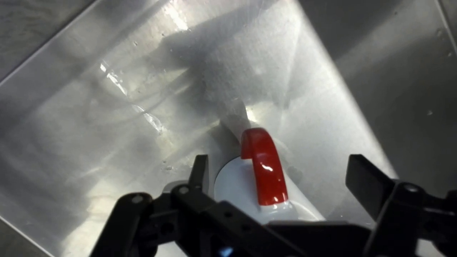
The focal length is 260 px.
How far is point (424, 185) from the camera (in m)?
0.276
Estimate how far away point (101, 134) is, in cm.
22.7
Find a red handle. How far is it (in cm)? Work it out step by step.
Location: (257, 145)
Edges: (250, 128), (275, 203)
Size in pixels = sqrt((275 - 250)^2 + (203 - 128)^2) = 79 px
Real size ≈ 5.0 cm
Depth = focal length * real size / size in pixels = 260 * 5.0 / 79 = 16.5 cm
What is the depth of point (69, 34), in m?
0.200
